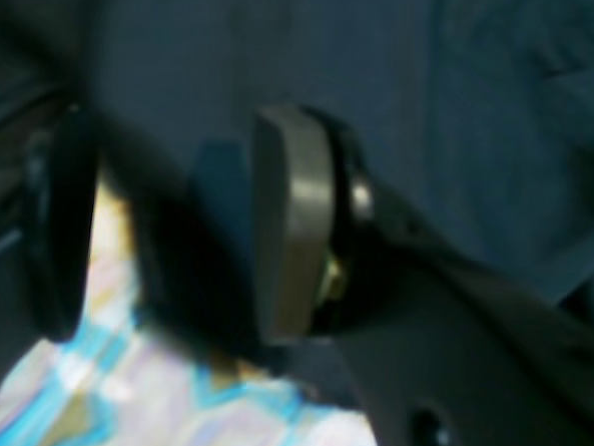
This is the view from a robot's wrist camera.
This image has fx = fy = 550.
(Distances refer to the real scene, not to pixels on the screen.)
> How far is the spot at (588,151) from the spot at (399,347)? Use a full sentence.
distance from the spot at (588,151) to the spot at (399,347) is roughly 20.2 centimeters
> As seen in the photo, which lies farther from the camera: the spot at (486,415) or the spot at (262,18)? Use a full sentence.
Between the spot at (486,415) and the spot at (262,18), the object deeper in the scene is the spot at (262,18).
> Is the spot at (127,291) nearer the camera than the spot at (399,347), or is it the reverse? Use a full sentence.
Between the spot at (127,291) and the spot at (399,347), the one closer to the camera is the spot at (399,347).
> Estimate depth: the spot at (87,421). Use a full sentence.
The camera is separated from the spot at (87,421) by 15.8 centimeters.
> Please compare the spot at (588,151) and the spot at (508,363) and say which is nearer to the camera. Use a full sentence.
Weighing the spot at (588,151) against the spot at (508,363) for camera distance, the nearer is the spot at (508,363).
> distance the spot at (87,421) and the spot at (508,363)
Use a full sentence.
Between the spot at (87,421) and the spot at (508,363), the distance is 13.2 centimeters.
